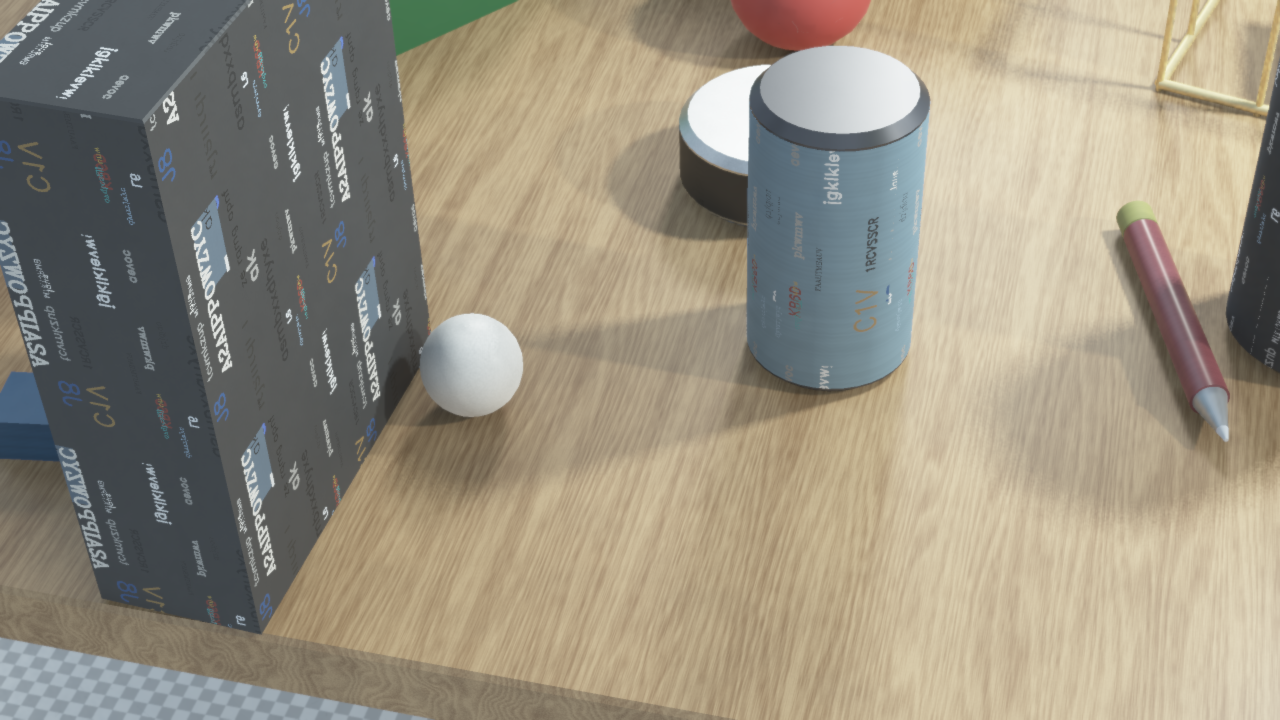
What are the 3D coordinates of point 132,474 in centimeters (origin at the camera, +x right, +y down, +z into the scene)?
(-16.7, 3.8, 65.1)

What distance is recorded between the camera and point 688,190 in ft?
2.852

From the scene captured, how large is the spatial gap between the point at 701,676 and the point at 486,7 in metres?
0.445

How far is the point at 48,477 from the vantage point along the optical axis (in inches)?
29.61

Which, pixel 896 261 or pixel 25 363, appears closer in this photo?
pixel 896 261

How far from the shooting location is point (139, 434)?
63.7 cm

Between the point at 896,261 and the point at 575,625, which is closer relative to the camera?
the point at 575,625

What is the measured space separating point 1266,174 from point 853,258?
6.23 inches

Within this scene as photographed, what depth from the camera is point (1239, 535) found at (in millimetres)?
712

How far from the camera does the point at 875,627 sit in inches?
26.92

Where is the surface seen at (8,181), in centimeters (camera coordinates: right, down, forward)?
(-18.5, -5.2, 58.0)

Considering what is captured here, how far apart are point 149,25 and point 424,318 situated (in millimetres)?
226

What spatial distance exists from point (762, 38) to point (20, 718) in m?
1.232

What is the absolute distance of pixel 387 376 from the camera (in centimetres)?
76.1

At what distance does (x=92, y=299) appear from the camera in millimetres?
602

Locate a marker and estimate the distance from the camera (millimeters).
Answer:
[1175, 315], 783 millimeters

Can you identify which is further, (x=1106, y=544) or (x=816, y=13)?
(x=816, y=13)

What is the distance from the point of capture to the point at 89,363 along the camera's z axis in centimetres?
62.2
